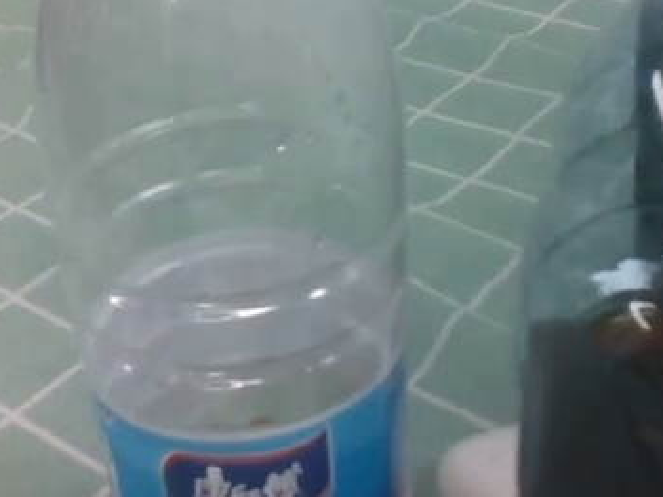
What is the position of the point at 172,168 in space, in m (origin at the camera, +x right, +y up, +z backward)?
(-0.025, 0.013, -0.183)

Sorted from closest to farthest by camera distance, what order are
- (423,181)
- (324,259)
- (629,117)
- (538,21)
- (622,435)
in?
(622,435)
(629,117)
(324,259)
(423,181)
(538,21)

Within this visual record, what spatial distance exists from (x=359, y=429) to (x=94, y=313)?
0.05 metres

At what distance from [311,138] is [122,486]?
0.260 feet

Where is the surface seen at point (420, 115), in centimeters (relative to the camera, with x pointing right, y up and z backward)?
(4.3, 6.5, -55.9)

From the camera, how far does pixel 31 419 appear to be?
1.129 feet

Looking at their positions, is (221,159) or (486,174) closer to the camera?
(221,159)

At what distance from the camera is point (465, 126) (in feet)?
1.80

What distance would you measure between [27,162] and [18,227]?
0.05 metres

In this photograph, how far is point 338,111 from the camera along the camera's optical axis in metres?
0.19

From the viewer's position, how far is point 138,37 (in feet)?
0.57

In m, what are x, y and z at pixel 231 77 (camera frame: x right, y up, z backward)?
(-0.015, 0.026, -0.177)

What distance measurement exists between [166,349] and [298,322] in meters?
0.02

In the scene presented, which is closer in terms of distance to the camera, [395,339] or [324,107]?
[324,107]

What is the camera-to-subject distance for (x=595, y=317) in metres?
0.18

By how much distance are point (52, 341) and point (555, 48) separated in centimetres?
34.8

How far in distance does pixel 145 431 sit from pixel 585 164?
0.291ft

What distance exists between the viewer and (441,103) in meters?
0.57

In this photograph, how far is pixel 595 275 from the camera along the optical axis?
0.18m

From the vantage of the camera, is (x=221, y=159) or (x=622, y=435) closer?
(x=622, y=435)

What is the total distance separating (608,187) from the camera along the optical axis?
0.17m

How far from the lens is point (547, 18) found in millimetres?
647

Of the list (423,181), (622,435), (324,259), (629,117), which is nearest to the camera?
(622,435)
